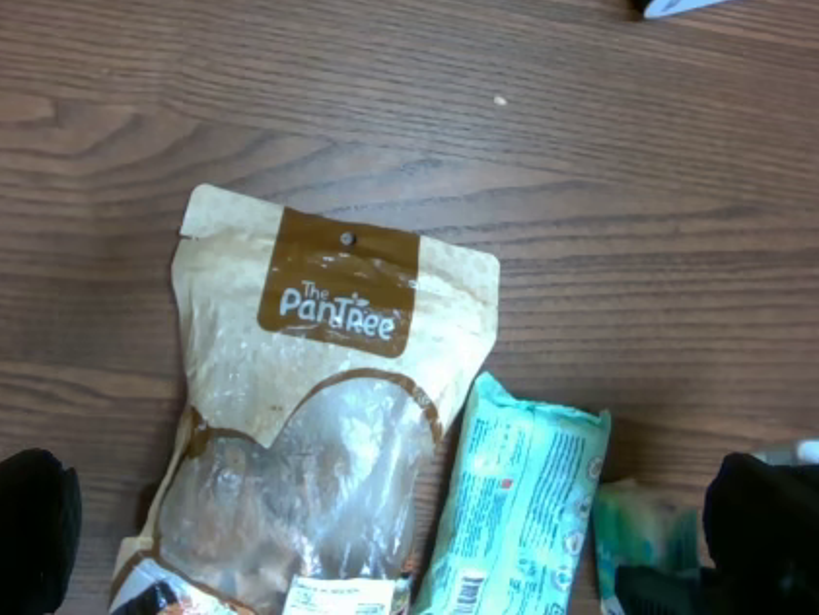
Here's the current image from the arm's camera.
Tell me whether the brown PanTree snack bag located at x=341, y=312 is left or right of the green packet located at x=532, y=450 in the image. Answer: Left
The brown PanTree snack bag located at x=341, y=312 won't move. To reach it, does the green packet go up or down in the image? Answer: Up
